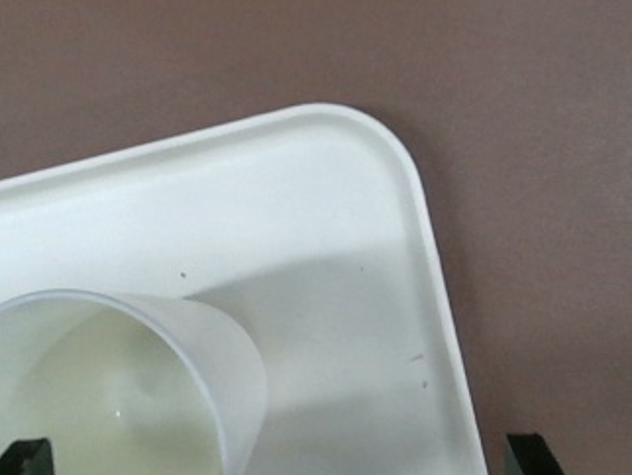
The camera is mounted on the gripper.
1. Which way is the cup @ 142,385, left or right of the gripper jaws?
A: right
B: left
B: left
2. How much approach distance remains between the fingertips and the cup @ 142,385?
A: 2.0 inches
B: 3.4 inches
B: 3.4 inches
3. Where does the tray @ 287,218 lie vertically with respect to the gripper's line of approach, according to the wrist camera?
A: 1.4 inches down
B: 1.4 inches up
B: 1.4 inches up
4. In the direction the gripper is pointing, how far off is the tray?
A: 5.1 inches
B: 2.3 inches
C: 3.5 inches
D: 1.6 inches
C: 3.5 inches
